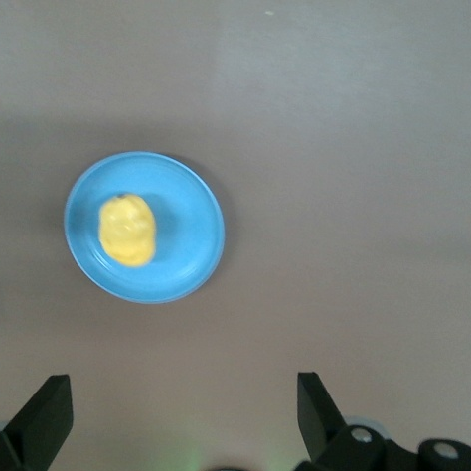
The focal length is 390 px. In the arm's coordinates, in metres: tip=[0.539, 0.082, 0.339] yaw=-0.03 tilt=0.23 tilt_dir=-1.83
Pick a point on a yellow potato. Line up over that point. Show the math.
Yellow potato: at (126, 219)
Where the gripper would land: (212, 201)
Offset right in the picture ≈ -0.098 m
Offset up in the picture ≈ -0.013 m
Picture right, in the arm's axes = (cos(yaw), sin(yaw)) = (cos(-0.03), sin(-0.03)) = (1.000, -0.030)
Picture up, in the arm's axes = (-sin(yaw), cos(yaw)) = (0.030, 1.000)
Move = offset right × picture right + offset up × picture up = -0.098 × (1.000, -0.030) + (-0.013) × (0.030, 1.000) = (-0.098, -0.010) m
New position = tip + move = (0.539, 0.082) + (-0.098, -0.010) = (0.441, 0.072) m
Length of the move = √((-0.098)² + (-0.010)²) = 0.099 m
Lined up to begin with (within 0.02 m)? 0.099 ≥ 0.02, so no
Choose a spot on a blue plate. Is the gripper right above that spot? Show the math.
Blue plate: at (184, 206)
Where the gripper would land: (212, 201)
Offset right in the picture ≈ -0.036 m
Offset up in the picture ≈ -0.010 m
Picture right, in the arm's axes = (cos(yaw), sin(yaw)) = (cos(-0.03), sin(-0.03)) = (1.000, -0.030)
Picture up, in the arm's axes = (-sin(yaw), cos(yaw)) = (0.030, 1.000)
Move = offset right × picture right + offset up × picture up = -0.036 × (1.000, -0.030) + (-0.010) × (0.030, 1.000) = (-0.036, -0.009) m
New position = tip + move = (0.539, 0.082) + (-0.036, -0.009) = (0.503, 0.073) m
Length of the move = √((-0.036)² + (-0.009)²) = 0.037 m
Lined up (within 0.02 m)? 0.037 ≥ 0.02, so no
